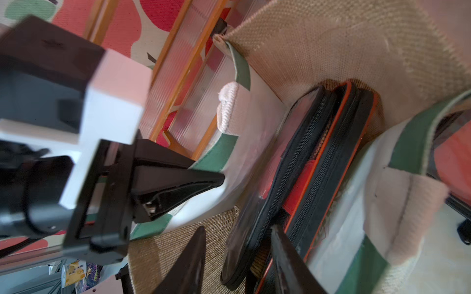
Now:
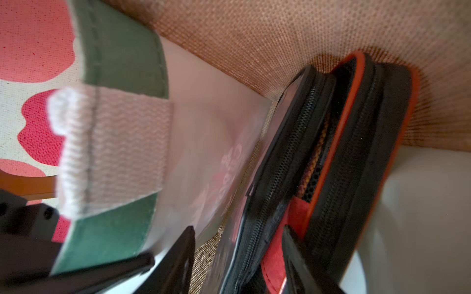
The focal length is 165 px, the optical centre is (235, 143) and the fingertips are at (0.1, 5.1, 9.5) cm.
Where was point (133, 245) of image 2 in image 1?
[221, 163]
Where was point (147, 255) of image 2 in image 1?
[222, 175]
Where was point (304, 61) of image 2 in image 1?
[314, 81]
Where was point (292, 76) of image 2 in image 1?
[305, 90]
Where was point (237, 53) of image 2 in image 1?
[276, 72]
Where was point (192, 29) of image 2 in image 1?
[260, 59]
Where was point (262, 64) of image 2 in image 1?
[287, 80]
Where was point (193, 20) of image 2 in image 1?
[262, 56]
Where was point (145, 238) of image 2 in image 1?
[225, 162]
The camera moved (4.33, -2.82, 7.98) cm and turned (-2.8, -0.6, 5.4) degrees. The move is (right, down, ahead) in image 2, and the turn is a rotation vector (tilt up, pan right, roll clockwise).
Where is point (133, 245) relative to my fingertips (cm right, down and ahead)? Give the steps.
Match in image 1: (221, 163)
Lens distortion: small
With the camera's turn undone = (221, 163) rotated by (2.8, 0.6, -5.4) degrees = (224, 156)
Parallax in x = 224 − 133 = 91 px
Pixels from centre = 224 − 235 = -11 px
Depth = (focal length × move right − pixels from centre × move ahead) / parallax = (165 × 4.33 − (-11) × 7.98) / 91 = (714.45 − (-87.78)) / 91 = 802.23 / 91 = 8.8 cm
Right of the camera ≈ -5.5 cm
Down from the camera ≈ 5.1 cm
From the fingertips = (right, down, depth) − fingertips = (-5.5, 5.1, 8.8) − (0.1, 5.1, 9.5) = (-5.6, 0.0, -0.7) cm
Between the fingers? no
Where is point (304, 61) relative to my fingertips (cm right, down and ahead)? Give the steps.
Match in image 1: (314, 81)
Lens distortion: small
With the camera's turn undone = (314, 81) rotated by (2.8, 0.6, -5.4) degrees = (311, 64)
Parallax in x = 311 − 304 = 7 px, too small to triangulate
Depth by eye ≈ 11.7 cm
Right of the camera ≈ 4.9 cm
Down from the camera ≈ -5.4 cm
From the fingertips = (right, down, depth) − fingertips = (4.9, -5.4, 11.7) − (0.1, 5.1, 9.5) = (4.8, -10.5, 2.2) cm
Between the fingers? no
